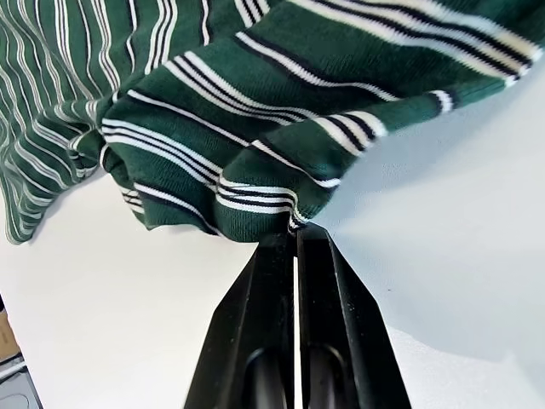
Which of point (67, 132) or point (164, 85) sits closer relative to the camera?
point (164, 85)

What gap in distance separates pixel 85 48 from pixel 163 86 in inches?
3.81

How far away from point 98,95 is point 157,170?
0.089 m

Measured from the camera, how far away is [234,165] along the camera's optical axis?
0.090 metres

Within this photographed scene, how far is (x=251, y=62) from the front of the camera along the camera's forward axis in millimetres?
81

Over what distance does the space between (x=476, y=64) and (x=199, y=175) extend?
97 millimetres

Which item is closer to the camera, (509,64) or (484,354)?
(509,64)

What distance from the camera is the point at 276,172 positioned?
8.5cm

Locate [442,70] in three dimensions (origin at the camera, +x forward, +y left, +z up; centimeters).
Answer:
(7.1, -4.5, 4.1)

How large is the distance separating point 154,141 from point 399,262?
10.7cm

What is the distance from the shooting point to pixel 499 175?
0.079 meters

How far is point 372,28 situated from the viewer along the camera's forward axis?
0.218 ft

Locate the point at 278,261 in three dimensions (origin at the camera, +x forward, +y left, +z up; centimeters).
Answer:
(7.2, 0.0, -1.2)

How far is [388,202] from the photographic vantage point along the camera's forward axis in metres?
0.093

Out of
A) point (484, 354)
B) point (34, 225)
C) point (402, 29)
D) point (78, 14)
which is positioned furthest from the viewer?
point (34, 225)

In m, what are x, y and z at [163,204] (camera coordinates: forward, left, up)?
(0.107, 0.048, 0.006)

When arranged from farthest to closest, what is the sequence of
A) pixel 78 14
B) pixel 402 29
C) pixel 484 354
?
pixel 78 14 > pixel 484 354 > pixel 402 29

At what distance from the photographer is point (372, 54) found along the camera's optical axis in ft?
0.229

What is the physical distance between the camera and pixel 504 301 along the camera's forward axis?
86mm

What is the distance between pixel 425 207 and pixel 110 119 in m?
0.126

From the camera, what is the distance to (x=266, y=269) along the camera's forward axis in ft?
0.228

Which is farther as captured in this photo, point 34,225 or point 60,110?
point 34,225
